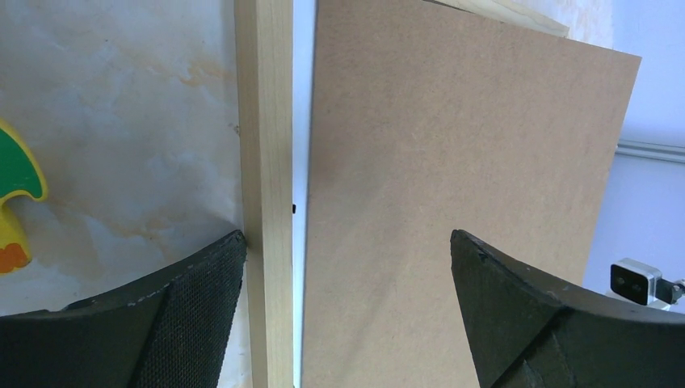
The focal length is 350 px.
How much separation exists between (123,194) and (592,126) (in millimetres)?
347

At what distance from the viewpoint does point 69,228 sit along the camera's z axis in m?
0.107

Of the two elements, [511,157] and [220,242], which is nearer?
[220,242]

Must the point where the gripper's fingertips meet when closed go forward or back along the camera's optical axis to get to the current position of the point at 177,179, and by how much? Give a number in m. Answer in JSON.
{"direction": "back", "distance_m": 0.023}

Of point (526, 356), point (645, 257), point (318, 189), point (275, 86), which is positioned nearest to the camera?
point (526, 356)

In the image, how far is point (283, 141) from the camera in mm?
137

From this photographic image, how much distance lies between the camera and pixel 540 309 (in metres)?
0.079

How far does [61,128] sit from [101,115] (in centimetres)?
1.1

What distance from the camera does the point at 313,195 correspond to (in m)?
0.164

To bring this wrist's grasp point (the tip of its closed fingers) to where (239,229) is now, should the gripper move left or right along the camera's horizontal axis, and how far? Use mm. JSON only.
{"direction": "left", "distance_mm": 47}

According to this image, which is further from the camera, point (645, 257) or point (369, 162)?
point (645, 257)

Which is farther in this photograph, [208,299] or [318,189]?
[318,189]

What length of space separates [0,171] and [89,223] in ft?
0.103

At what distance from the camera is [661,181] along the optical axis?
776 mm

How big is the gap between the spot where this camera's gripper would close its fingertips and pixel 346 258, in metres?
0.044

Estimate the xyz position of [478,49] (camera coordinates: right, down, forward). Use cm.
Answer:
(7.6, -8.5, 20.3)

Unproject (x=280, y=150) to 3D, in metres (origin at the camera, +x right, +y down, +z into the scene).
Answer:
(-0.027, -0.017, 0.138)

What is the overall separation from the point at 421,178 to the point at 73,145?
6.42 inches

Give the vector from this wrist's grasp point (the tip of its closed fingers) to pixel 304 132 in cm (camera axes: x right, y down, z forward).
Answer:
(-1.9, -4.6, 0.3)

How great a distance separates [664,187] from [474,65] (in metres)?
0.849

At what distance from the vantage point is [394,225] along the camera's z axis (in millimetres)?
207

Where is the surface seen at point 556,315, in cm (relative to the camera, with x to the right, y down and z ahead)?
(4.4, 2.6, 7.3)

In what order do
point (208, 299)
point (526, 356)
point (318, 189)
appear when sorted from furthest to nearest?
point (318, 189)
point (208, 299)
point (526, 356)

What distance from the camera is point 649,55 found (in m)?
0.547

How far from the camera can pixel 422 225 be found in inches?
8.74

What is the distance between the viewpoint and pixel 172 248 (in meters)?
0.132

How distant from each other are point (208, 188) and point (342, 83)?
74mm
